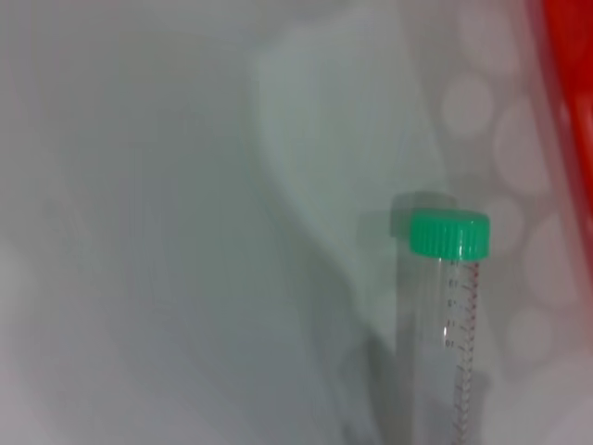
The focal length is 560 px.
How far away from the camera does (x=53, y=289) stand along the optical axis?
0.479 ft

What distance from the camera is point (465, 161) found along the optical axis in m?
0.167

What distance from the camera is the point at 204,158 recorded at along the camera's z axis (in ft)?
0.490

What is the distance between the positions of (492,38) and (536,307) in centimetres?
8.4

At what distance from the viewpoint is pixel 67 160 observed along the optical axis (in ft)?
0.465

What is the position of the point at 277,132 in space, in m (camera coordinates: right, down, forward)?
(-0.003, -0.025, 0.152)

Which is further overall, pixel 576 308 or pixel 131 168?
pixel 576 308

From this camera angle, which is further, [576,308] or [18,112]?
[576,308]

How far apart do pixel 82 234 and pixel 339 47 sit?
0.083 meters

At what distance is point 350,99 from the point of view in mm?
155

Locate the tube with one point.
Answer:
(435, 343)

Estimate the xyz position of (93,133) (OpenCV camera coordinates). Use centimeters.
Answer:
(-4.9, -2.3, 14.2)

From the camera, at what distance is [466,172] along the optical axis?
0.168m

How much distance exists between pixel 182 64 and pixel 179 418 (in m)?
0.097

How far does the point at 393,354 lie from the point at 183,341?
2.47 inches

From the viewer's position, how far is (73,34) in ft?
0.451

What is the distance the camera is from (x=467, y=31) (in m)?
0.160

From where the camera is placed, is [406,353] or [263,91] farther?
[406,353]
